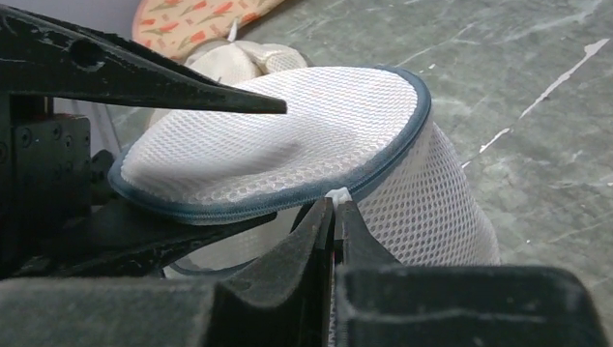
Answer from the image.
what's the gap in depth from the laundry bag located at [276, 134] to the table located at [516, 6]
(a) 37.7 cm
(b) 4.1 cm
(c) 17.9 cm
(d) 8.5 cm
c

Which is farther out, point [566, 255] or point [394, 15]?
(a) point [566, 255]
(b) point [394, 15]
b

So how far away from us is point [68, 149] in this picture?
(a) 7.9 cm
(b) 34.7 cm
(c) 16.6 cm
c

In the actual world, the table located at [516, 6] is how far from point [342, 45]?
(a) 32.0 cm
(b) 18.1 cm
b

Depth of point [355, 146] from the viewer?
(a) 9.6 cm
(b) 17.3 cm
b

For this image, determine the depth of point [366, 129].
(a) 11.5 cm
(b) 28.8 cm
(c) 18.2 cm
c

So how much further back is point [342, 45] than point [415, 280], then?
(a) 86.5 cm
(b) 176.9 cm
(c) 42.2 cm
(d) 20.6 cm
c

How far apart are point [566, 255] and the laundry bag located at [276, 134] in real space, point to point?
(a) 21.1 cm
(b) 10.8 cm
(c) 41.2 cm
a

